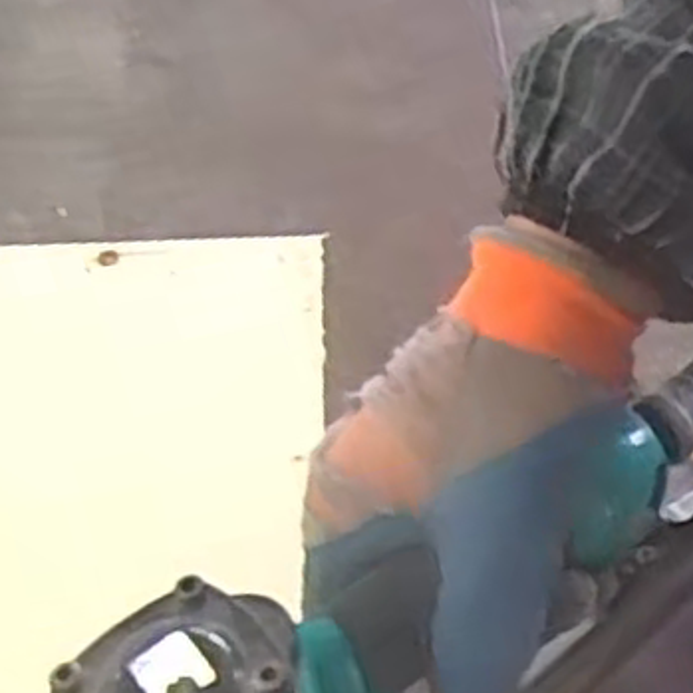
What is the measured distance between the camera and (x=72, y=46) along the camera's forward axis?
0.694 m

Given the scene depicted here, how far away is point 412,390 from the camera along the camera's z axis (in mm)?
373

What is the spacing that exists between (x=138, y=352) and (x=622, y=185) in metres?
0.282

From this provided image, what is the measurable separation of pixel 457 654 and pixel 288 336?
0.222 meters

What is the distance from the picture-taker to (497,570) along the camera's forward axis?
36.6 centimetres

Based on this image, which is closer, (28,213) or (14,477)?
(14,477)

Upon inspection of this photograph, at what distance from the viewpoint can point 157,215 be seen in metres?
0.632

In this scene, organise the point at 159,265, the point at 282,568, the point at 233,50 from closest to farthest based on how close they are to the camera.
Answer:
the point at 282,568 < the point at 159,265 < the point at 233,50

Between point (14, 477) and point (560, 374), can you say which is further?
point (14, 477)

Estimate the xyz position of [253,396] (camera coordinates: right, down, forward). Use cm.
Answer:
(-3.9, 2.0, 55.8)

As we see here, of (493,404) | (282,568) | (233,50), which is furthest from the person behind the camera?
(233,50)

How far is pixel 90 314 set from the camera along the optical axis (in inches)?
22.88

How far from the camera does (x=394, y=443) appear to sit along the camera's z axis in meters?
0.373

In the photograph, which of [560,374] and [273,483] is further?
[273,483]

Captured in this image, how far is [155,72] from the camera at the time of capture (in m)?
0.681

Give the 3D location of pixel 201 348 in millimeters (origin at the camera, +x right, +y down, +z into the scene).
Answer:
(-62, 0, 572)

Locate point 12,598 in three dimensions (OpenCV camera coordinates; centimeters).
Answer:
(-13.0, 9.8, 53.3)

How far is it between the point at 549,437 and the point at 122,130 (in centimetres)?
37.4

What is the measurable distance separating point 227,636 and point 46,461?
0.239 meters

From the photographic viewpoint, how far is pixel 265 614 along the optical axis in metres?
0.346

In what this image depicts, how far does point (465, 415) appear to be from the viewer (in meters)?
0.362

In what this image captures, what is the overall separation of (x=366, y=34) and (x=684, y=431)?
35.0 centimetres

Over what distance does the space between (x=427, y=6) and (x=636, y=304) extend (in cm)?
38.2
